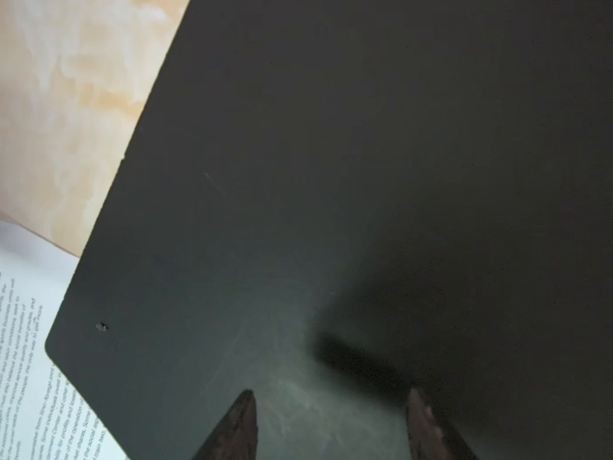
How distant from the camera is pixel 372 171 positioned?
114mm

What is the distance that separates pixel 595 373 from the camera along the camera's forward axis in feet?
0.29

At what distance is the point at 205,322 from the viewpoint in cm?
14.3

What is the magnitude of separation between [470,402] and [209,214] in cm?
12.9

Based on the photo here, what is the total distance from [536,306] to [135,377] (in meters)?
0.18

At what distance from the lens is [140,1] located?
155 mm

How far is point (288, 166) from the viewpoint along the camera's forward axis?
4.99 inches

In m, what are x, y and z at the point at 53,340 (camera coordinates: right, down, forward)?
(-0.143, 0.059, 0.180)

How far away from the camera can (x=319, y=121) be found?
0.399 ft

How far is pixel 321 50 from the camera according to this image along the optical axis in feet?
0.40

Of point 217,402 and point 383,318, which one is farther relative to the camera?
point 217,402

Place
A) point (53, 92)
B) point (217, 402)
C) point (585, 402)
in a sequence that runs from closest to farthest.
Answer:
1. point (585, 402)
2. point (217, 402)
3. point (53, 92)

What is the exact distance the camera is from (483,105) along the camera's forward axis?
0.328ft

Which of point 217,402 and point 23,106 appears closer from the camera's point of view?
point 217,402

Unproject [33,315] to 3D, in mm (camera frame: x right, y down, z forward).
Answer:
(-160, 47, 188)

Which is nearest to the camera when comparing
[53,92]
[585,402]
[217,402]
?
[585,402]

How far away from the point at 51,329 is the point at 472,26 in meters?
0.25

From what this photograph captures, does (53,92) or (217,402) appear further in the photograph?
(53,92)

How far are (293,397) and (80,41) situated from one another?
20.1cm

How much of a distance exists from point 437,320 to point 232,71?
0.13m

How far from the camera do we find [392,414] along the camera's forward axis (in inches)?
4.44

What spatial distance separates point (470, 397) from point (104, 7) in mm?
238

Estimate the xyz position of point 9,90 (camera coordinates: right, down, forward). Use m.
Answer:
(-0.171, -0.076, 0.190)
